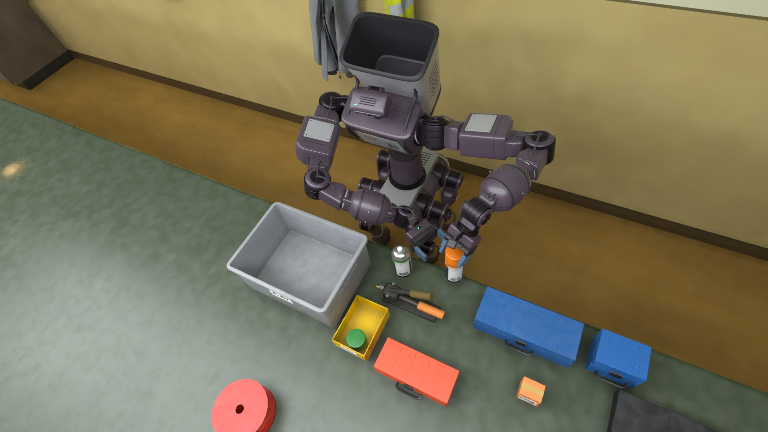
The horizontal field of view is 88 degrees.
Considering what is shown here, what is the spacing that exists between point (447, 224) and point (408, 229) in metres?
1.078

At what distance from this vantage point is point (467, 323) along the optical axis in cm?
132.0

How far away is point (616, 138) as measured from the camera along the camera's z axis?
208.0 cm

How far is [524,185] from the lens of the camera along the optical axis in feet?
3.888

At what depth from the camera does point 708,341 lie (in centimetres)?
203.5

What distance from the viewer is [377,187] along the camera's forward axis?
2122mm

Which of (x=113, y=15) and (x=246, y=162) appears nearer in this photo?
(x=246, y=162)

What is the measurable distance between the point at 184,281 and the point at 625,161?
224.3 cm

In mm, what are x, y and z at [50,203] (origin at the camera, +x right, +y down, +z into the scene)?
(-1549, -58, 1849)

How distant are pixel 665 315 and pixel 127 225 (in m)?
2.693

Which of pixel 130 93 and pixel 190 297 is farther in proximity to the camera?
pixel 130 93

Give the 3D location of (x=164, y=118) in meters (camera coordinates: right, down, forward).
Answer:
(-1.961, -0.871, 3.556)

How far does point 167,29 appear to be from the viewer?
315.1 centimetres

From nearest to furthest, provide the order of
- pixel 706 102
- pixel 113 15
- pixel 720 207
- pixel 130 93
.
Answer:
pixel 706 102, pixel 720 207, pixel 113 15, pixel 130 93

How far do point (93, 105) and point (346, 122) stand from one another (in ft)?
11.444

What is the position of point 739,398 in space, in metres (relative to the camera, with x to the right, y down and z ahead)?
(0.997, 0.512, 1.116)

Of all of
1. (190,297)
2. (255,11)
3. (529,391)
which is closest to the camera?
(529,391)

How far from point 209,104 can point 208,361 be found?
2.879 metres

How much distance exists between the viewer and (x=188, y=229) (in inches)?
65.86

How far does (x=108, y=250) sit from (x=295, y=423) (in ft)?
3.609

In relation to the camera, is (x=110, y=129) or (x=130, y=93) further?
(x=130, y=93)

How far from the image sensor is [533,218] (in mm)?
2556

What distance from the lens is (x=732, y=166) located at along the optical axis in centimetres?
191.2
